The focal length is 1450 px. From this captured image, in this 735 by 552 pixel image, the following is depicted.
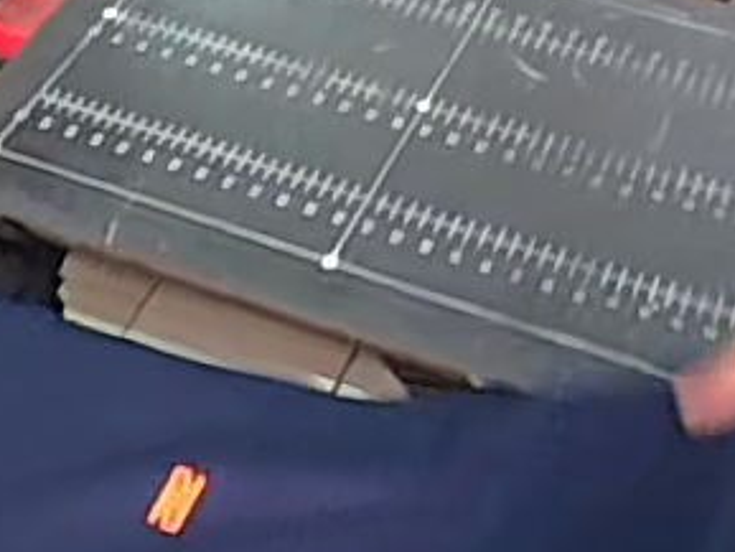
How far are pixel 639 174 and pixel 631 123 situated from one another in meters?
0.051

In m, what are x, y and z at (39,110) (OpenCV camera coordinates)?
(-0.233, -0.118, 1.024)

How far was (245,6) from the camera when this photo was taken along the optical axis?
3.648 ft

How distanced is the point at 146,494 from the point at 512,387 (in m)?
0.229

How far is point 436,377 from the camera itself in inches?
34.96

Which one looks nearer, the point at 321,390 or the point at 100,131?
the point at 321,390

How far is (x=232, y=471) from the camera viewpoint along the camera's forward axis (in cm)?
79.9

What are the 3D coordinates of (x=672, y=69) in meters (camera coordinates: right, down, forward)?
(0.219, -0.149, 1.058)

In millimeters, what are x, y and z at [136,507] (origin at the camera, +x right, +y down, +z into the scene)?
(-127, 127, 792)

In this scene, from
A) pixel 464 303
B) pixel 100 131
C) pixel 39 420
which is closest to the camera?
pixel 39 420

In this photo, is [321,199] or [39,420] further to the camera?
[321,199]

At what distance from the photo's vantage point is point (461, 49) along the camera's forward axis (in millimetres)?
1085

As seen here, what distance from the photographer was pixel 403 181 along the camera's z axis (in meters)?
0.981

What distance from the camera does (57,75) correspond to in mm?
1049

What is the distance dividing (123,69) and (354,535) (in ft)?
1.465

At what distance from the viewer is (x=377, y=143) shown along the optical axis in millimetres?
1014

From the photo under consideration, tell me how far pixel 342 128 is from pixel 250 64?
92 mm

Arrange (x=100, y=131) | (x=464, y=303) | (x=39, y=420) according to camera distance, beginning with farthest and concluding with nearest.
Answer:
(x=100, y=131) > (x=464, y=303) > (x=39, y=420)

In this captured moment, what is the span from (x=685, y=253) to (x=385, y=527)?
1.007 feet

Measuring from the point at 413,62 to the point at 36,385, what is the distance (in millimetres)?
393

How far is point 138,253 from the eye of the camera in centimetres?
94.2

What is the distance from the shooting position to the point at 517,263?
925 millimetres
